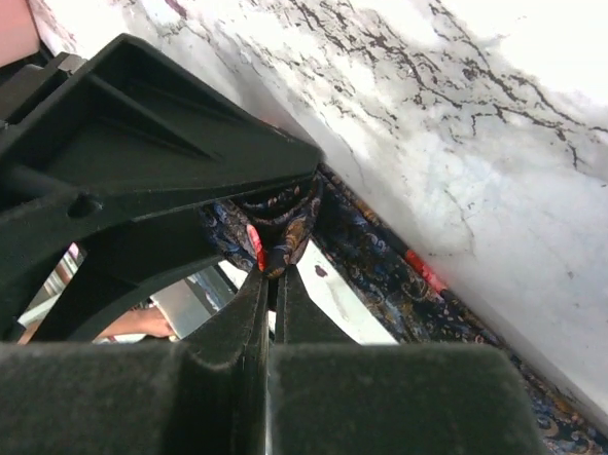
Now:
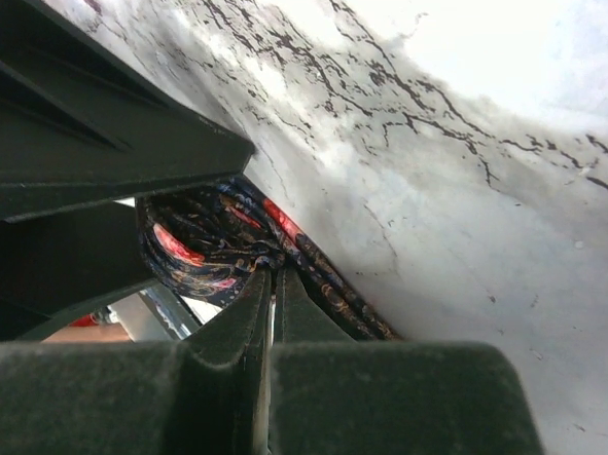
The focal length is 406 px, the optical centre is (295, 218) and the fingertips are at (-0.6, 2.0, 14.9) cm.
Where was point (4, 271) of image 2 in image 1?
[95, 247]
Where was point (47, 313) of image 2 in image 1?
[136, 282]
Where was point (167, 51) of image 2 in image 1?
[252, 51]
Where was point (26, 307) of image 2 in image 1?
[117, 276]
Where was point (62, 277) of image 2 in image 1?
[151, 254]
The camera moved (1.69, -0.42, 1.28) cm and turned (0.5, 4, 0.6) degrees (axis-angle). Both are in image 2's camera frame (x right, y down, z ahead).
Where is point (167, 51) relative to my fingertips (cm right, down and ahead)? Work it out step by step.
In image 1: (252, 51)
Lens distortion: small
Without the rotation = (252, 51) rotated by (-0.5, -4, -0.6) degrees = (222, 54)
Disparity in x = 222 - 167 = 55 px
Pixels from centre = 222 - 295 = -73 px
Depth = (focal length * move right - pixels from centre * move ahead) / disparity = (406 * 1.69 - (-73) * 1.28) / 55 = (686.14 - (-93.44)) / 55 = 779.58 / 55 = 14.2 cm
Right of the camera = (x - centre x) * depth / focal length = (167 - 295) * 14.2 / 406 = -4.5 cm
Down from the camera = (y - centre y) * depth / focal length = (51 - 218) * 14.2 / 406 = -5.8 cm
From the fingertips = (right, down, depth) - fingertips = (-4.5, -5.8, 14.2) - (-0.6, 2.0, 14.9) = (-3.9, -7.8, -0.7) cm
Between the fingers? no
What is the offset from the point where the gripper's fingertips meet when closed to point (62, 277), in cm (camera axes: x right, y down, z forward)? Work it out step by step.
In image 1: (151, 254)
Lens distortion: small
Without the rotation = (151, 254) rotated by (-0.5, -4, -0.6) degrees = (119, 260)
Disparity in x = 119 - 62 = 57 px
Pixels from centre = 119 - 295 = -176 px
Depth = (focal length * move right - pixels from centre * move ahead) / disparity = (406 * 1.69 - (-176) * 1.28) / 57 = (686.14 - (-225.28)) / 57 = 911.42 / 57 = 16.0 cm
Right of the camera = (x - centre x) * depth / focal length = (62 - 295) * 16.0 / 406 = -9.2 cm
Down from the camera = (y - centre y) * depth / focal length = (277 - 218) * 16.0 / 406 = 2.3 cm
From the fingertips = (right, down, depth) - fingertips = (-9.2, 2.3, 16.0) - (-0.6, 2.0, 14.9) = (-8.6, 0.3, 1.1) cm
Between the fingers? no
